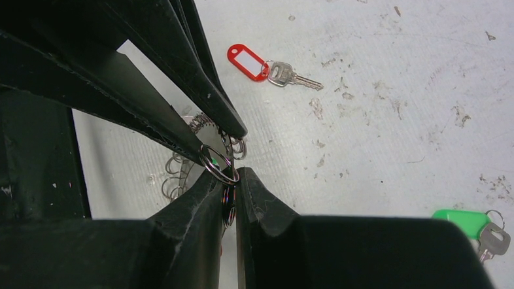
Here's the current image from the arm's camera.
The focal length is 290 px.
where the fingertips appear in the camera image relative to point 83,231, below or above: Above.
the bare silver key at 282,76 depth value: 0.277 metres.
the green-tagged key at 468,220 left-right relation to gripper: Right.
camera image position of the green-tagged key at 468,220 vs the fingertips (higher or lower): Lower.
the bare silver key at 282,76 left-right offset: Right by 0.050 metres.
